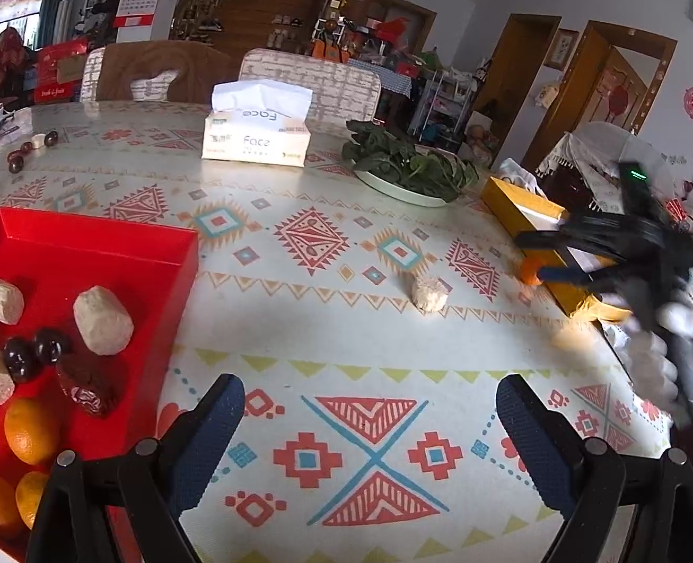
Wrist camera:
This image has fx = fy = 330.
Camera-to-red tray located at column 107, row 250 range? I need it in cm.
About 21.5 cm.

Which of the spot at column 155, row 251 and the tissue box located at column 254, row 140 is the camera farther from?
The tissue box located at column 254, row 140.

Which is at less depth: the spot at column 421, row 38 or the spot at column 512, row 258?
The spot at column 512, row 258.

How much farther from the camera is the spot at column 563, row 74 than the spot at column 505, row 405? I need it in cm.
About 183.5 cm.

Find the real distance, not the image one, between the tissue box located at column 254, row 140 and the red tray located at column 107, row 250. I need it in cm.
About 23.5 cm.

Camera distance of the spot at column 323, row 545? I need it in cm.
About 12.4 cm.

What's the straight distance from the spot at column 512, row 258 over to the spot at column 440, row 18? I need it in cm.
About 500.6 cm.

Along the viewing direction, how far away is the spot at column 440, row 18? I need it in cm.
About 346.6 cm.

